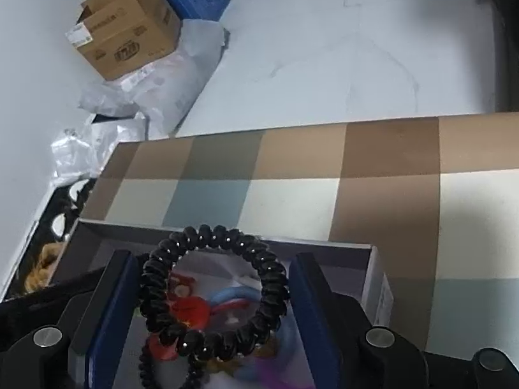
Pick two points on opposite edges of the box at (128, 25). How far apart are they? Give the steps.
Real span ≈ 29.0 cm
Edges: (83, 56), (166, 1)
Apparent span = √((166 - 83)² + (56 - 1)²) = 100 px
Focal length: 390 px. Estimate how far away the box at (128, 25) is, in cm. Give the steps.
Distance = focal length × real span / apparent span = 390 × 29.0 / 100 = 113.1 cm
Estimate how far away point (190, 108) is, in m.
1.103
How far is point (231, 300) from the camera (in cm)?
20.2
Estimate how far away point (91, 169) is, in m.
1.062
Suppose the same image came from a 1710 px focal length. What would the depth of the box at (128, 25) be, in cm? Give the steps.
Distance = focal length × real span / apparent span = 1710 × 29.0 / 100 = 495.9 cm
